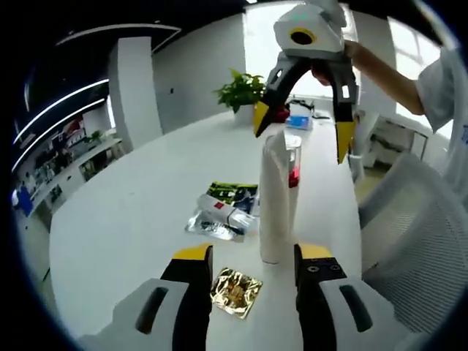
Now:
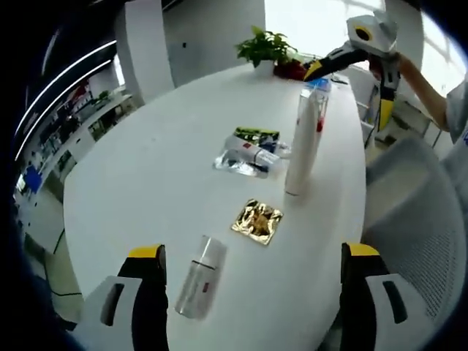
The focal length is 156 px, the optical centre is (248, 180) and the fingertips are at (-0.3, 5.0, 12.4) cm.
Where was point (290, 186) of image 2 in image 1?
[265, 253]
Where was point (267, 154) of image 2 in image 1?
[241, 215]
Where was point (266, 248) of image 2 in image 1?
[243, 323]
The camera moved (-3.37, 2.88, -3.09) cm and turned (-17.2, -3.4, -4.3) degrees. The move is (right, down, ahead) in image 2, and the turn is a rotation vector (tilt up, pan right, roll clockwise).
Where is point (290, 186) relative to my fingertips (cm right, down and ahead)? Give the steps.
In image 1: (265, 253)
Lens distortion: small
Corrected for the turn = (265, 253) rotated by (17.2, 3.4, 4.3) degrees = (269, 203)
Parallax in x = 269 - 290 = -21 px
Pixels from centre = 269 - 248 = 21 px
Depth = (focal length * move right - pixels from centre * move ahead) / parallax = (156 * (-3.37) - 21 * (-3.09)) / (-21) = (-525.72 - (-64.89)) / (-21) = -460.83 / (-21) = 21.9 cm
Right of the camera: about 6.1 cm
Down from the camera: about 0.9 cm
Offset = (right, down, depth) - fingertips = (6.1, 0.9, 21.9) - (-0.3, 5.0, 12.4) = (6.4, -4.1, 9.5) cm
Would the fingertips close on that exact spot? no
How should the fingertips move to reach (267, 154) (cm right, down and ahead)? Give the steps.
In image 1: (241, 215)
Lens distortion: small
Corrected for the turn = (241, 215) rotated by (17.2, 3.4, 4.3) degrees = (250, 167)
Parallax in x = 250 - 267 = -17 px
Pixels from centre = 250 - 248 = 2 px
Depth = (focal length * move right - pixels from centre * move ahead) / parallax = (156 * (-3.37) - 2 * (-3.09)) / (-17) = (-525.72 - (-6.18)) / (-17) = -519.54 / (-17) = 30.6 cm
Right of the camera = (x - centre x) * depth / focal length = (267 - 248) * 30.6 / 156 = 3.7 cm
Down from the camera = (y - centre y) * depth / focal length = (154 - 180) * 30.6 / 156 = -5.1 cm
Offset = (right, down, depth) - fingertips = (3.7, -5.1, 30.6) - (-0.3, 5.0, 12.4) = (4.0, -10.1, 18.2) cm
Would the fingertips close on that exact spot? no
